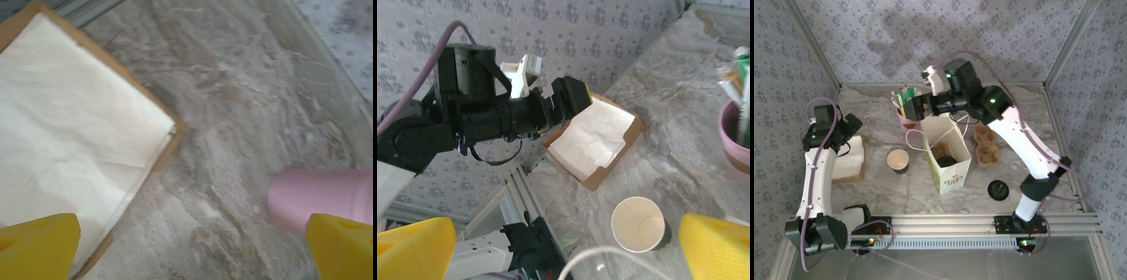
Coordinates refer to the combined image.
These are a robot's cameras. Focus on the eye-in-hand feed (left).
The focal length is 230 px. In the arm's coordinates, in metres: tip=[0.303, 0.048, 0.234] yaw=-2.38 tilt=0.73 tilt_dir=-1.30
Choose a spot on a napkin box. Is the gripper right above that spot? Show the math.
Napkin box: at (70, 134)
Going straight down, the gripper lands at: (129, 198)
Gap right in the picture ≈ -0.069 m
Gap up in the picture ≈ 0.071 m
Picture right, in the arm's axes = (cos(yaw), sin(yaw)) = (cos(-2.38), sin(-2.38)) = (-0.724, -0.690)
Picture up, in the arm's axes = (-sin(yaw), cos(yaw)) = (0.690, -0.724)
Move = gap right × picture right + gap up × picture up = -0.069 × (-0.724, -0.690) + 0.071 × (0.690, -0.724) = (0.099, -0.004) m
New position = tip + move = (0.303, 0.048) + (0.099, -0.004) = (0.402, 0.044) m
Distance to move = √(0.099² + (-0.004)²) = 0.099 m
Lined up (within 0.02 m)? 0.099 ≥ 0.02, so no
